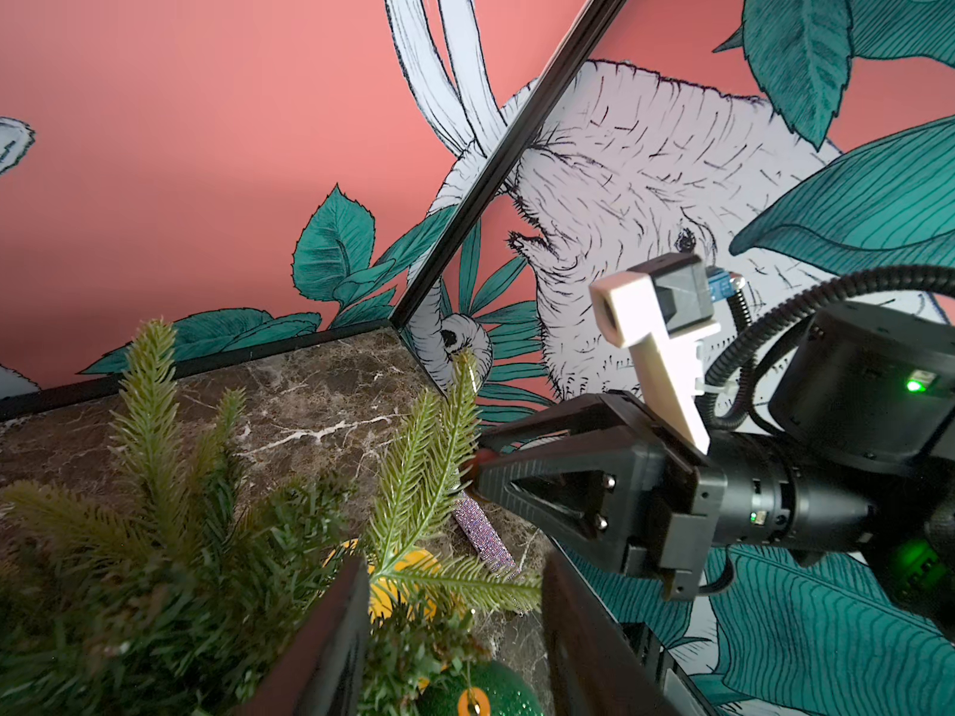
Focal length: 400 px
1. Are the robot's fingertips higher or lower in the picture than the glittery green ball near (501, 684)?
higher
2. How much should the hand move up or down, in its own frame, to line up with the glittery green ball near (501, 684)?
down 0.092 m
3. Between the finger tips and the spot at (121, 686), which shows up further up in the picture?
the finger tips
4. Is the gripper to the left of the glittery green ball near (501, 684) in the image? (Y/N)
Y
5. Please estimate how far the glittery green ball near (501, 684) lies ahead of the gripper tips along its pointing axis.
0.022 m
